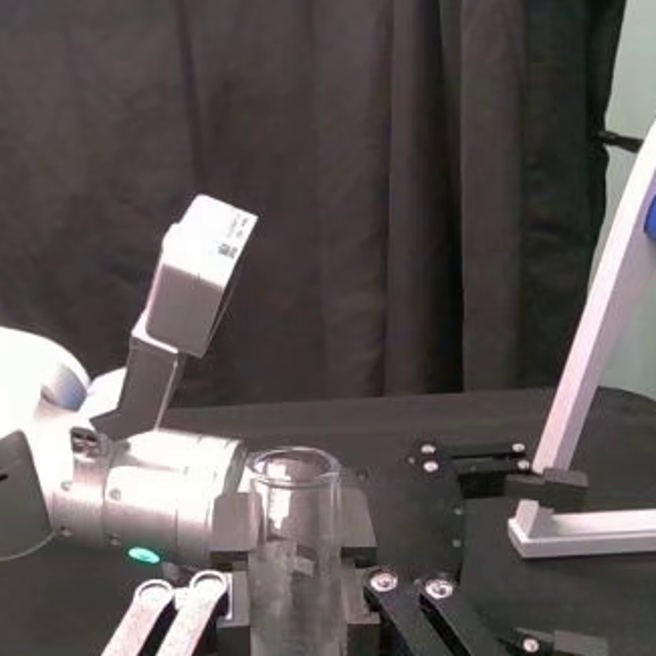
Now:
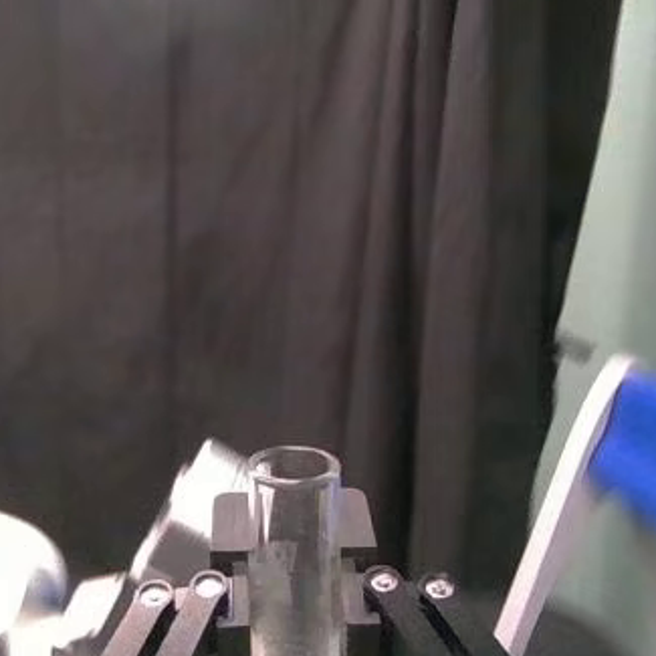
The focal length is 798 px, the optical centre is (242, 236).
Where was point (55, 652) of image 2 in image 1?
[75, 434]
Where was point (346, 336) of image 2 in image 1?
[381, 154]
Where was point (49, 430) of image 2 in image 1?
[92, 286]
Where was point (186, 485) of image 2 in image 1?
[179, 232]
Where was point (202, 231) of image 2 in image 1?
[221, 63]
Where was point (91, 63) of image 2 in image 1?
out of view
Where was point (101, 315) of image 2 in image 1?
[128, 164]
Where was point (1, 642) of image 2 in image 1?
[20, 436]
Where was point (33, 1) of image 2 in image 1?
out of view
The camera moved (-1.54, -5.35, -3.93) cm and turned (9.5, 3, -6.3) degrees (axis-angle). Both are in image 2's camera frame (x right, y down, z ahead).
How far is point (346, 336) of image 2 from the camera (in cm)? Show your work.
Match in image 1: (381, 154)
Lens distortion: small
With the camera's turn undone = (381, 154) rotated by (-9.5, -3, 6.3) degrees = (339, 300)
Disparity in y = 300 - 336 = -36 px
Pixels from centre = 300 - 236 = 64 px
Depth = (focal length * move down - pixels from centre * move ahead) / disparity = (798 * (-5.35) - 64 * (-3.93)) / (-36) = (-4269.3 - (-251.52)) / (-36) = -4017.78 / (-36) = 111.6 cm
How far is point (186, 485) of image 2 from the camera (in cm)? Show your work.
Match in image 1: (179, 232)
Lens distortion: small
With the camera's turn undone = (179, 232) rotated by (-9.5, -3, 6.3) degrees = (129, 356)
Disparity in y = 356 - 485 = -129 px
Pixels from centre = 356 - 236 = 120 px
Depth = (focal length * move down - pixels from centre * move ahead) / disparity = (798 * (-5.35) - 120 * (-3.93)) / (-129) = (-4269.3 - (-471.6)) / (-129) = -3797.7 / (-129) = 29.4 cm
